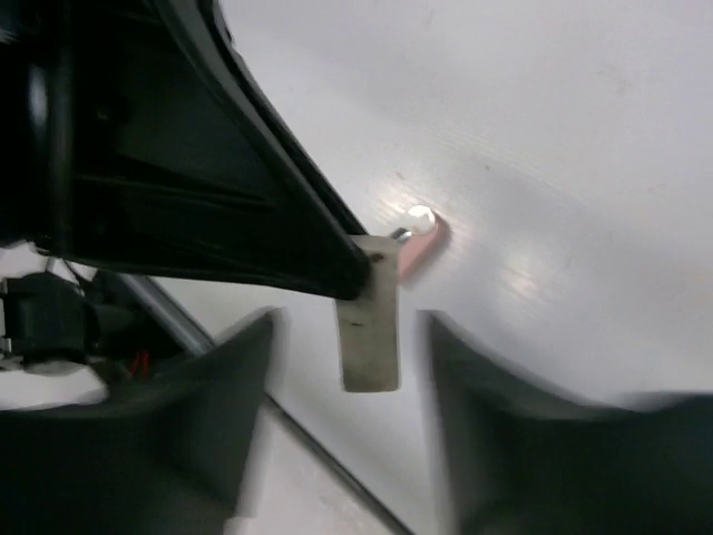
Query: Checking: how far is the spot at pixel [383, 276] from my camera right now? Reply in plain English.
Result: The spot at pixel [383, 276] has a depth from the camera of 138 millimeters.
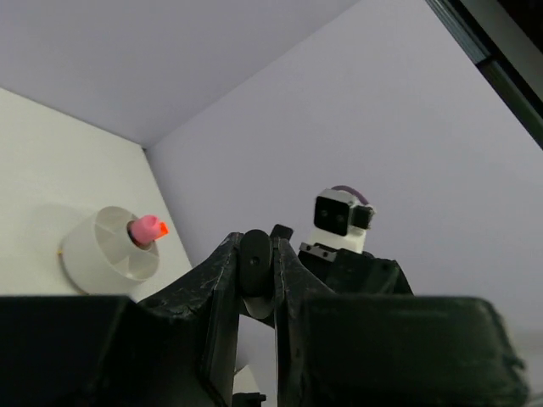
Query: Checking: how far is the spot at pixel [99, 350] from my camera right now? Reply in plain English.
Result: The spot at pixel [99, 350] has a depth from the camera of 33 millimeters.
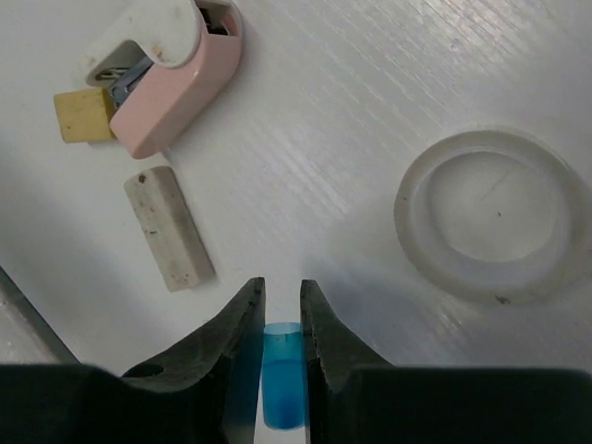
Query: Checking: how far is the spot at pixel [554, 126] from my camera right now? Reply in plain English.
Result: The spot at pixel [554, 126] has a depth from the camera of 125 millimeters.
